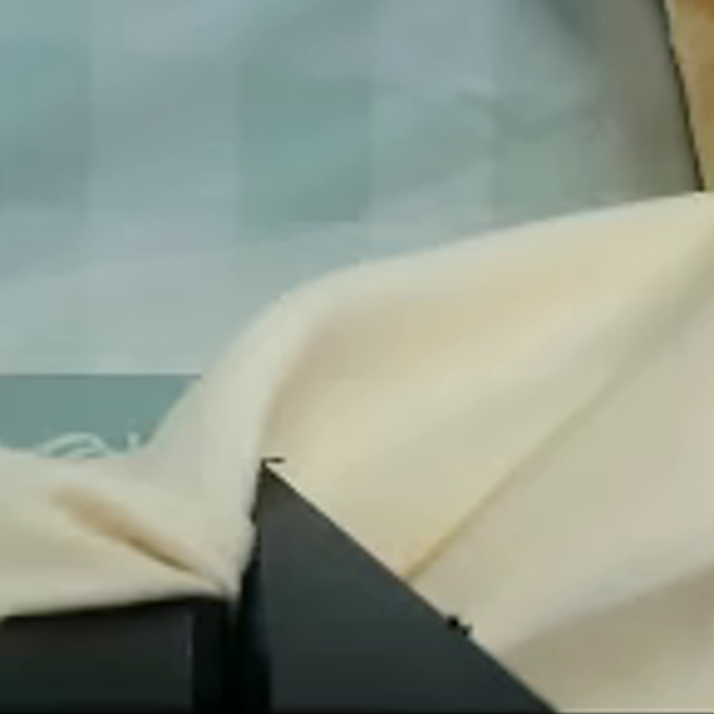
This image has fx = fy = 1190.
Looking at this photo, what's the depth of pixel (268, 91), in cm? 30.3 centimeters
How far away does pixel (268, 66) sit from the point where this was shot, in cm? 30.3 centimeters
For this image, determine the depth of pixel (283, 61). [cm] 30.5 centimeters
How far off is pixel (642, 120) from pixel (268, 91), in cm? 12.5 centimeters
